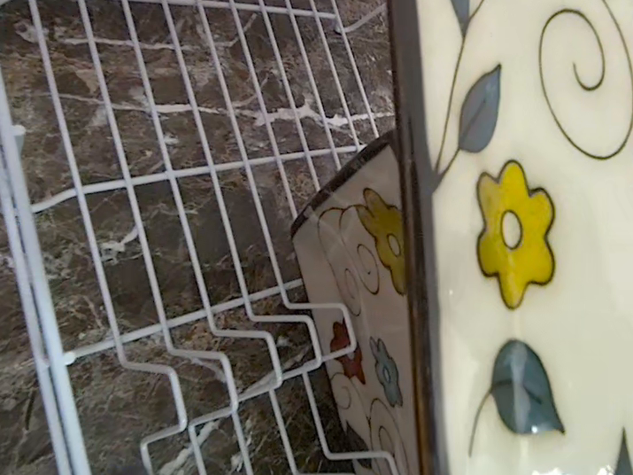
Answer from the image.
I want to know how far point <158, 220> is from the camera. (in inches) Roughly 15.6 in.
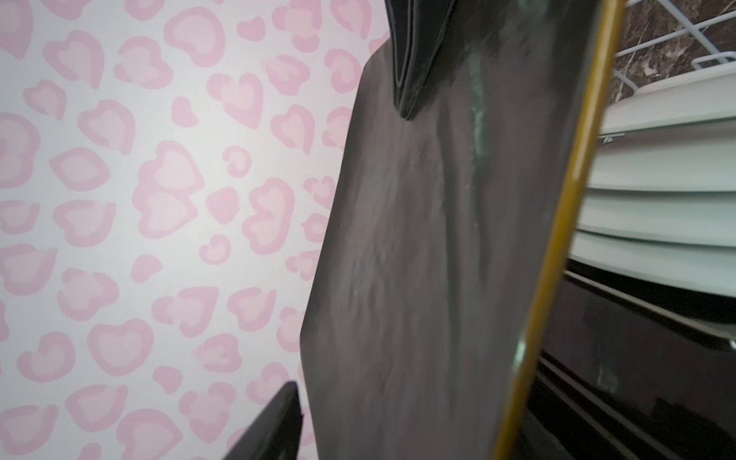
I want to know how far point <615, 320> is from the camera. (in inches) Roughly 4.8 in.
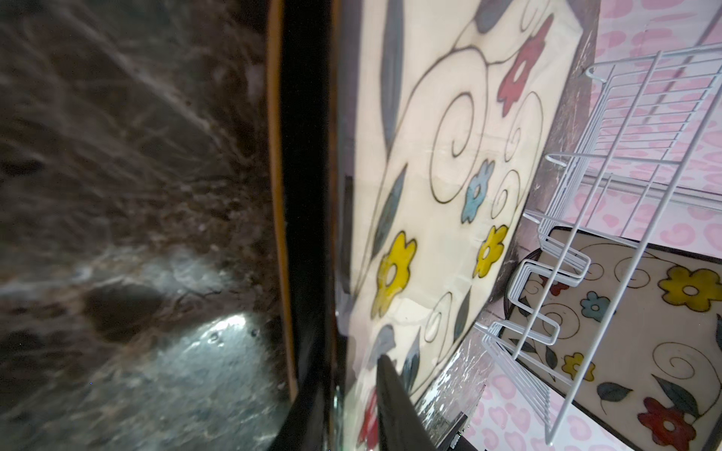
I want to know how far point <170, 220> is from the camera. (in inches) Roughly 2.6 in.
